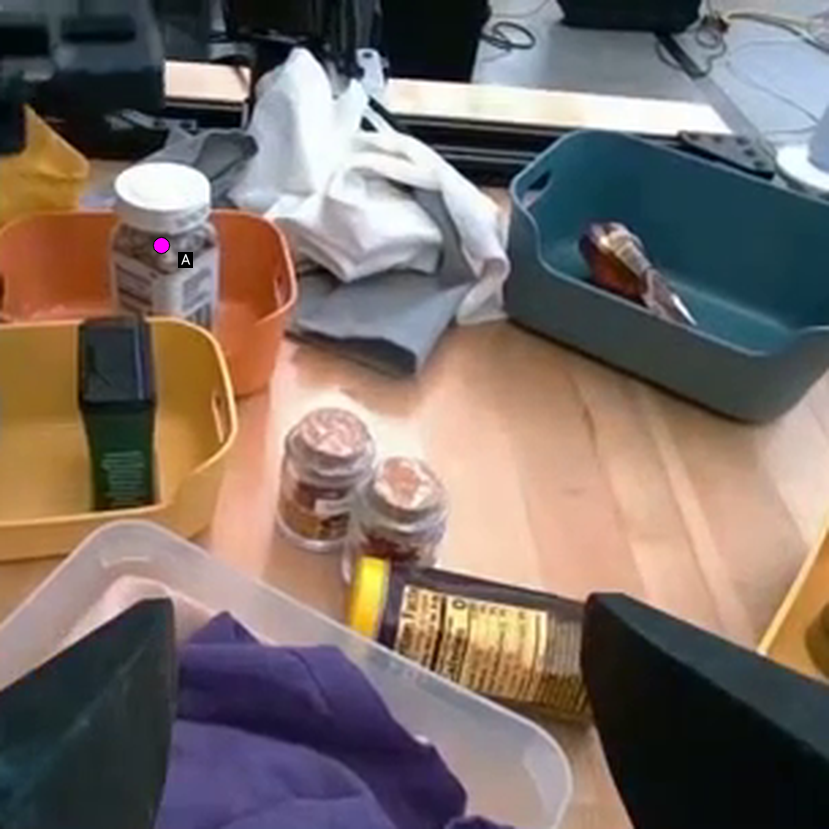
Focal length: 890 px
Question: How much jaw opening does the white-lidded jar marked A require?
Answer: 0.051 m

